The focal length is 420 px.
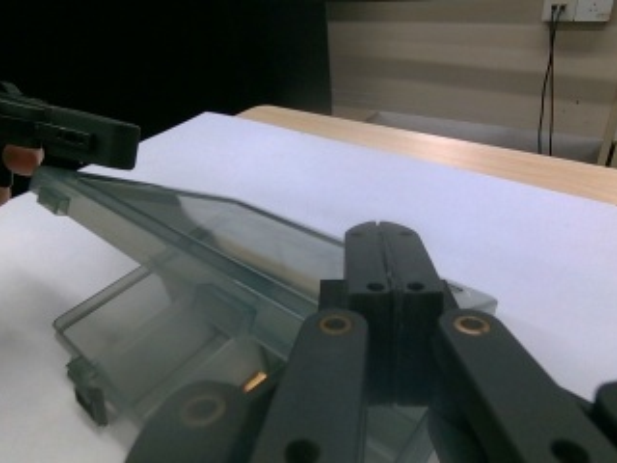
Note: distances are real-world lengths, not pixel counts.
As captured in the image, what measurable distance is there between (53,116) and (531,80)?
144.2 centimetres

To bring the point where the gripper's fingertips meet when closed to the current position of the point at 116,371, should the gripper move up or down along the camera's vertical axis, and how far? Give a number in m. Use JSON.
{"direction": "down", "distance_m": 0.059}

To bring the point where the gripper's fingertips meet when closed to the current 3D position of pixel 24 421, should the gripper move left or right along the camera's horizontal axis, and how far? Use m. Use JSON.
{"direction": "left", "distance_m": 0.174}

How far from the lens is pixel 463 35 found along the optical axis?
1352 mm

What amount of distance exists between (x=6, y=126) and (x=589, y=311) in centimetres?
32.1

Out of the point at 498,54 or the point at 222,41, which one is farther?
the point at 498,54

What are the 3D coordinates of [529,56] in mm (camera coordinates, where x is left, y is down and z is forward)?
(-698, -552, 1264)

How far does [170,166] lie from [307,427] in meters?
0.477

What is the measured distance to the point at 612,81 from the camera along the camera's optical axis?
1.173 meters

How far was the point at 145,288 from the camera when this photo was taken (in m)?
0.252

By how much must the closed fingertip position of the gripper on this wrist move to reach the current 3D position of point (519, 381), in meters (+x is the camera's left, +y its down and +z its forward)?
(-0.009, 0.013, -0.059)

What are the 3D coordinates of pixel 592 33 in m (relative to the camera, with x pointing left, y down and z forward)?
(-0.822, -0.573, 1.140)

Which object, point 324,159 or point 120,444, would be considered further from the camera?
point 324,159

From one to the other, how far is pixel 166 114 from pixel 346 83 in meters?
0.946

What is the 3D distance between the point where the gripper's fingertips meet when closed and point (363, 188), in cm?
28.0

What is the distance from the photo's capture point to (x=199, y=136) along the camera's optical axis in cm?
55.1

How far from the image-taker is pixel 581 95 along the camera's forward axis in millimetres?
1242

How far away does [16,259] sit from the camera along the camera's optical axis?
1.253 feet

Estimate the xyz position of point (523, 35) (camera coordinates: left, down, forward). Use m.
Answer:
(-0.668, -0.609, 1.245)

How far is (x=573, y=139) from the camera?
1325mm

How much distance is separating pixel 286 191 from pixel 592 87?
4.173 feet

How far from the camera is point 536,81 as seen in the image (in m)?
1.290

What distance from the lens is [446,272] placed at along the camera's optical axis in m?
0.279

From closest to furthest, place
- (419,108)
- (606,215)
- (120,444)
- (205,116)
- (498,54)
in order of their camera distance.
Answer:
(120,444) < (606,215) < (205,116) < (498,54) < (419,108)

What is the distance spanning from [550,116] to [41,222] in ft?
4.730

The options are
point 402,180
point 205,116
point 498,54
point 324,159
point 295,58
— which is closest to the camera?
point 402,180

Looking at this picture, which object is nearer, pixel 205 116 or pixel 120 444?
pixel 120 444
